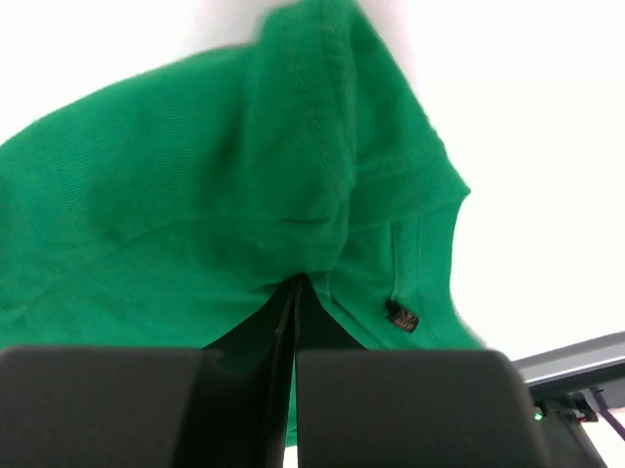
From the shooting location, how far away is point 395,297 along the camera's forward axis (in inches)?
6.07

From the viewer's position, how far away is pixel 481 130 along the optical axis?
0.367ft

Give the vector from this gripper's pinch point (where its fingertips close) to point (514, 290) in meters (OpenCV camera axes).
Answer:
(0.100, 0.007, 0.028)

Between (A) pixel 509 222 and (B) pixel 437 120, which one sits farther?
(A) pixel 509 222

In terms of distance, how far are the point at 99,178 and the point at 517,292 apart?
177mm

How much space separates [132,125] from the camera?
94 millimetres

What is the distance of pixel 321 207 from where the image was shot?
0.366 feet

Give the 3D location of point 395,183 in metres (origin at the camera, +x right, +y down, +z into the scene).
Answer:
(0.025, -0.017, 0.116)

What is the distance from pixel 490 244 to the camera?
150 millimetres

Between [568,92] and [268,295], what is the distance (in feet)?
0.373

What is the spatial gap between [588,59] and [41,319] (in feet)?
0.616

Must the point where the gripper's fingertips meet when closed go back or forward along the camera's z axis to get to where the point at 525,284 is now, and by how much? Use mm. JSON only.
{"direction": "forward", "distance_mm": 26}

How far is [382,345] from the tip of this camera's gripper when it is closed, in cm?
5.5

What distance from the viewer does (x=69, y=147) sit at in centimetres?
9.4

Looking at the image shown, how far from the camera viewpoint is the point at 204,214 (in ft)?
0.382

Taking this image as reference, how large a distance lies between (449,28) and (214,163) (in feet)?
0.223

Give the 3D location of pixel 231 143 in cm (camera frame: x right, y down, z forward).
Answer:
(-2.1, -2.6, 10.1)

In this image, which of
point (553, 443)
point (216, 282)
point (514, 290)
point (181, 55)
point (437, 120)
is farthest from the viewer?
point (553, 443)

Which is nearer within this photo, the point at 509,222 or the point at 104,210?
the point at 104,210

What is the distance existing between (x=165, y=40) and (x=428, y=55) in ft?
0.203

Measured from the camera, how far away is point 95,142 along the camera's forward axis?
95 mm

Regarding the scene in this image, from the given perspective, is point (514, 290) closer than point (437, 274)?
No

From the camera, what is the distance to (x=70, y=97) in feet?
0.292

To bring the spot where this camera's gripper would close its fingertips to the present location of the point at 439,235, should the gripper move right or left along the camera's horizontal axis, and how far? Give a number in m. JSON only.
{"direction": "right", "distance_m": 0.052}

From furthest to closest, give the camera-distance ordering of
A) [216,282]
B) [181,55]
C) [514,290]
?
1. [514,290]
2. [216,282]
3. [181,55]

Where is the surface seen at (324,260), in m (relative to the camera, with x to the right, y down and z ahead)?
(0.004, 0.007, 0.132)

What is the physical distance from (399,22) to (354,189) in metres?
0.046
